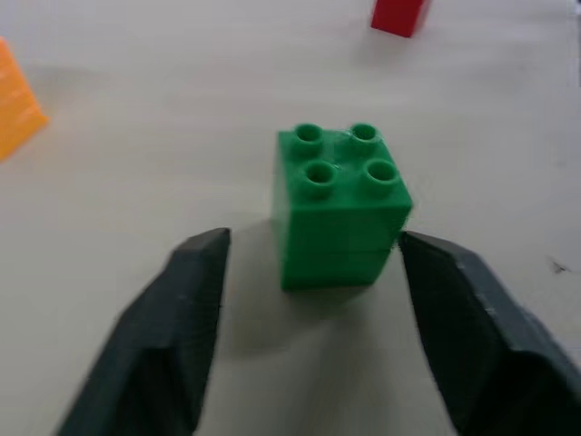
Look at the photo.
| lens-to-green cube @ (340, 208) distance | 8.6 cm |
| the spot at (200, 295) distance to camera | 7.1 cm |
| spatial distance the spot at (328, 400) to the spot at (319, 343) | 1.5 cm |
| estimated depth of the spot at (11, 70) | 13.9 cm |
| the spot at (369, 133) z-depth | 10.2 cm |
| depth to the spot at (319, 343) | 9.9 cm |
